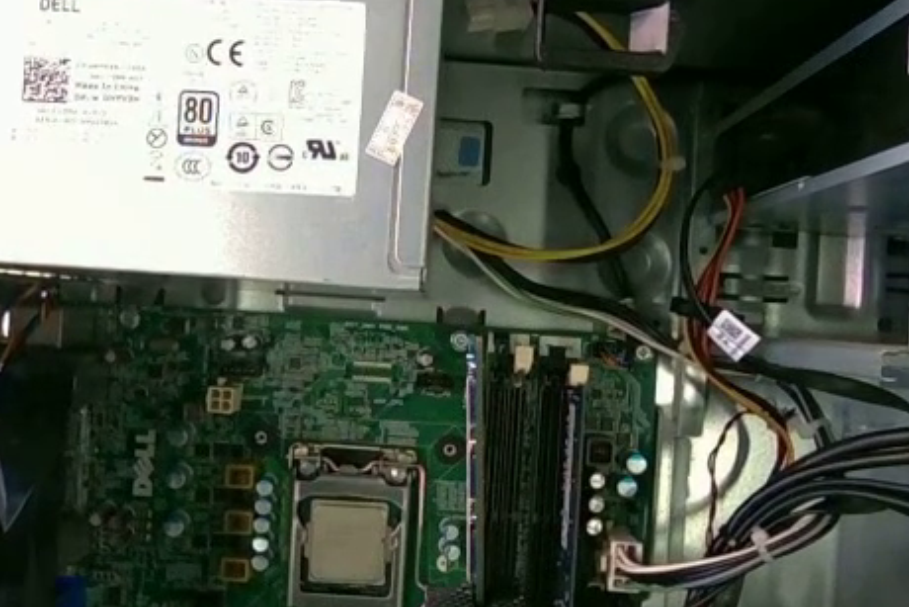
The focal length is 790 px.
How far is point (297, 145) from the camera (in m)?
0.17
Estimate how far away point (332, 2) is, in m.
0.17
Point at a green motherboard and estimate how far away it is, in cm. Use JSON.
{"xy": [269, 471], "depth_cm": 30.9}
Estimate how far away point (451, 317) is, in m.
0.32
